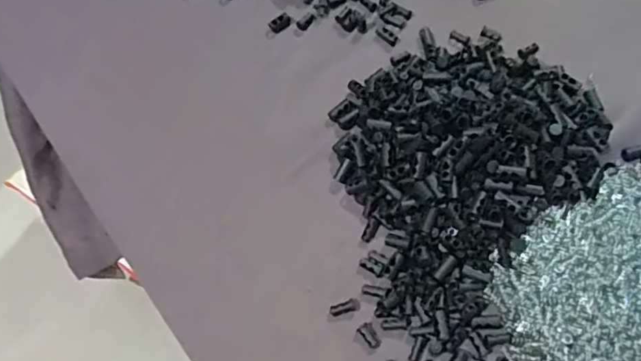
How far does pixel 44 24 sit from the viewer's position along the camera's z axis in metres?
0.62

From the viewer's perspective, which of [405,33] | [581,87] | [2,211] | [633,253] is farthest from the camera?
[2,211]

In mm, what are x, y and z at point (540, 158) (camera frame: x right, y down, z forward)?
(151, -15, 353)

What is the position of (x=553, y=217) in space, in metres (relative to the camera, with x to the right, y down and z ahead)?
(0.154, 0.025, 0.338)

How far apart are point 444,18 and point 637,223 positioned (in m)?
0.22

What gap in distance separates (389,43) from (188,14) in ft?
0.60

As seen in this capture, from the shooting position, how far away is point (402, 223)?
1.194 ft

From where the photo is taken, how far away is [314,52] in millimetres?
444

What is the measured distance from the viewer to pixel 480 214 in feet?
1.10

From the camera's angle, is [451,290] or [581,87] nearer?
[451,290]

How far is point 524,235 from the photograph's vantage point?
13.15 inches

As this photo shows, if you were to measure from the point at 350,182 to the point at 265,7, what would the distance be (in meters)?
0.19

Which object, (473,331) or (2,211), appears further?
(2,211)

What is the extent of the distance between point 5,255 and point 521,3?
0.98 meters

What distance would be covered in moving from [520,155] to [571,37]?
0.472 feet

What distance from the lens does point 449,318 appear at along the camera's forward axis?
13.17 inches

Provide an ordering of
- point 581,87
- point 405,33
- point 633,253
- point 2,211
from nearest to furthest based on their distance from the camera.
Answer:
1. point 633,253
2. point 581,87
3. point 405,33
4. point 2,211

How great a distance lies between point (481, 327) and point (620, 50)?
25.6cm

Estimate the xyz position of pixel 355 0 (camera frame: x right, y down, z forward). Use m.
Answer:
(0.031, -0.156, 0.456)

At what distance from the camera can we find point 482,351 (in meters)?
0.33

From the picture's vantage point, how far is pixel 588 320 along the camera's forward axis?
1.015ft

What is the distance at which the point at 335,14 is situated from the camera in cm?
45.2

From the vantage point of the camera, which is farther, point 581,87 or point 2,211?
point 2,211
